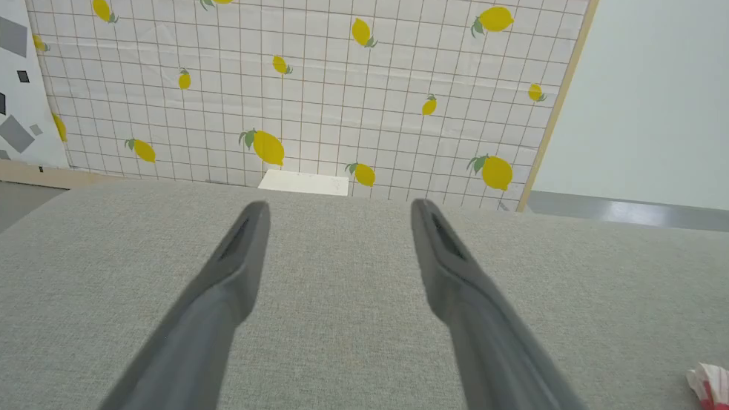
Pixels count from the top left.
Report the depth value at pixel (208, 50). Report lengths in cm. around 77.5 cm
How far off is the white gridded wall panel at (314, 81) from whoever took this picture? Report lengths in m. around 0.821 m
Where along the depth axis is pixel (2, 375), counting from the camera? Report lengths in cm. around 19.1 cm
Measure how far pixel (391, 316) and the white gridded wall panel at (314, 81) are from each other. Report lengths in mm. around 676 mm
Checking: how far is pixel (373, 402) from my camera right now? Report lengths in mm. around 215 mm
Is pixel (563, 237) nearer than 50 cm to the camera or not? yes
